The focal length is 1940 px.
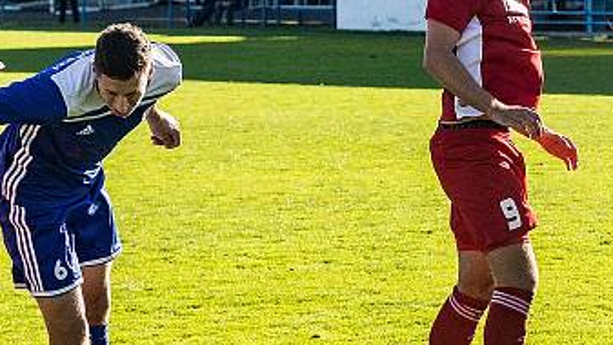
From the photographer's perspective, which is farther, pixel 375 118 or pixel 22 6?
pixel 22 6

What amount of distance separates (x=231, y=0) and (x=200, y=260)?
107ft

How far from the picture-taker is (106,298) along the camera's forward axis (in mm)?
6910

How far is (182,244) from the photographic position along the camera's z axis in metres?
12.4

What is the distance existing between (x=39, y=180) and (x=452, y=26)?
5.25 ft

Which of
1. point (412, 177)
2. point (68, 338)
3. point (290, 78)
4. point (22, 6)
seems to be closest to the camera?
point (68, 338)

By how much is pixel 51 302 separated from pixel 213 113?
15.1 metres

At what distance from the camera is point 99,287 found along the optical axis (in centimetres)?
684

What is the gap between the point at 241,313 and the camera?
392 inches

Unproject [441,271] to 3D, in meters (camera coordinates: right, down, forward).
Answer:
(0.78, 0.57, 11.20)

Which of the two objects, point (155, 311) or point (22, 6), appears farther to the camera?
point (22, 6)

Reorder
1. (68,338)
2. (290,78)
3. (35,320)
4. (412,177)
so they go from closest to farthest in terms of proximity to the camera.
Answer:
1. (68,338)
2. (35,320)
3. (412,177)
4. (290,78)

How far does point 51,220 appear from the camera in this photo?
6401 millimetres

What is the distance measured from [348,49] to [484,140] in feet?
85.9

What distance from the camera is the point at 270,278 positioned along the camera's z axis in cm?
1100

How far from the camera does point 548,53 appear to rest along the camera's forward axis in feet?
104

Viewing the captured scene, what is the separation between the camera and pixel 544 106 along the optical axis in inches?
858

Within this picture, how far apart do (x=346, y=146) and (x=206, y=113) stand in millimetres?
3724

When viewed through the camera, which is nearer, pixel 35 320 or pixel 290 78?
pixel 35 320

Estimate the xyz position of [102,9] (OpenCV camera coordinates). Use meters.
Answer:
(-5.13, -4.10, 48.74)

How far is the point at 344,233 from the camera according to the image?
41.7 feet

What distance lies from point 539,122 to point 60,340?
1.84 metres

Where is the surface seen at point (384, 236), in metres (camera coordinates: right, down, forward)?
(0.51, 0.42, 12.54)
